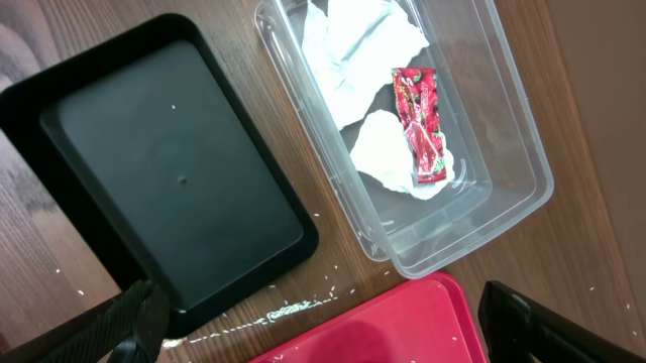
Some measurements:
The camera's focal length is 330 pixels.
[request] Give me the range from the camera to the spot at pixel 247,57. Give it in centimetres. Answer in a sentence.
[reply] Looking through the camera, the spot at pixel 247,57 is about 35.0 centimetres away.
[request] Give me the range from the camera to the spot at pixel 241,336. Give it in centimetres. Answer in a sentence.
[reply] Looking through the camera, the spot at pixel 241,336 is about 37.0 centimetres away.
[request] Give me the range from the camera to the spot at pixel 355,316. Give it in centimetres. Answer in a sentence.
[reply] Looking through the camera, the spot at pixel 355,316 is about 39.6 centimetres away.
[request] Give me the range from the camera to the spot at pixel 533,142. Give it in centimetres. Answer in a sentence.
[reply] Looking through the camera, the spot at pixel 533,142 is about 31.9 centimetres away.
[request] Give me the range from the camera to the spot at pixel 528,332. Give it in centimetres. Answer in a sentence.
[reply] Looking through the camera, the spot at pixel 528,332 is about 7.3 centimetres away.
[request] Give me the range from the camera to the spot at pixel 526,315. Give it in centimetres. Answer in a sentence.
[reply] Looking through the camera, the spot at pixel 526,315 is about 7.3 centimetres away.
